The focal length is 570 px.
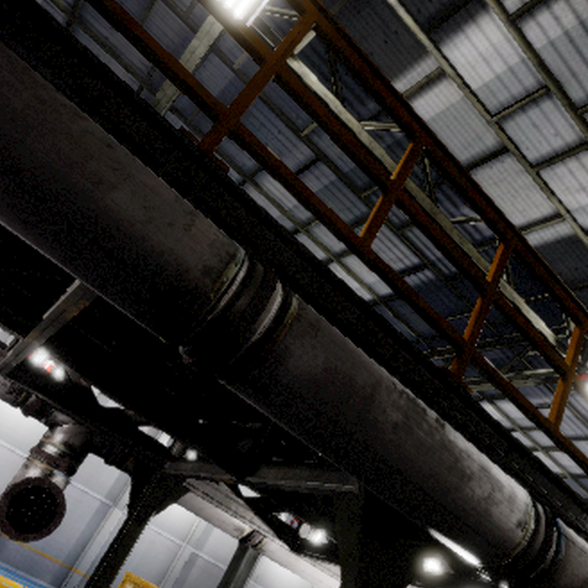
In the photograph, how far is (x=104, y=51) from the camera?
10.3 metres

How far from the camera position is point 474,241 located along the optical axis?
31.7 ft

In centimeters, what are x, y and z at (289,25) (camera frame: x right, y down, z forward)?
(-2, -365, 823)

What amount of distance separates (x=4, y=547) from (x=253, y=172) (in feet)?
70.1

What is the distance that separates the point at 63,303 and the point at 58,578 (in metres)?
26.3

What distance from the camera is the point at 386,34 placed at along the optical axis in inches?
299

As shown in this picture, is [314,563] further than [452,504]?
Yes

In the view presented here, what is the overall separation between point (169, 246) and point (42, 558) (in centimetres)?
2715

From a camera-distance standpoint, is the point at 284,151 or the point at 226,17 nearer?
the point at 226,17

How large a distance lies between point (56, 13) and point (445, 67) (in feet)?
22.3

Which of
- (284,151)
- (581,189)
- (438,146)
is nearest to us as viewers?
(438,146)

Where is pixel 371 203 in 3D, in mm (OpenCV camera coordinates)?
(1404, -1546, 10135)

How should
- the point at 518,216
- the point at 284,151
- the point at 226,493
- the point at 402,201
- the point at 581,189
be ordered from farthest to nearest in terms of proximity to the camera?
the point at 284,151 → the point at 518,216 → the point at 581,189 → the point at 226,493 → the point at 402,201

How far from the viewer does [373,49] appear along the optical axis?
7.85 metres

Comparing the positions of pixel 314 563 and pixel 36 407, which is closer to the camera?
pixel 36 407

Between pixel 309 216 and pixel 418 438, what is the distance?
904 centimetres

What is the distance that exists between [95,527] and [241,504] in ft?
72.9

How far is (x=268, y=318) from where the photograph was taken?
225 centimetres

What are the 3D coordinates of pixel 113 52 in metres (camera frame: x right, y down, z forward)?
(-3.01, -4.04, 10.32)

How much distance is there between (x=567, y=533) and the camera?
299 cm

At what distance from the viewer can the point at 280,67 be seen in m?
3.27

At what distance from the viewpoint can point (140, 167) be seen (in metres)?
2.17

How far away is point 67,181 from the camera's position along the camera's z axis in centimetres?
198
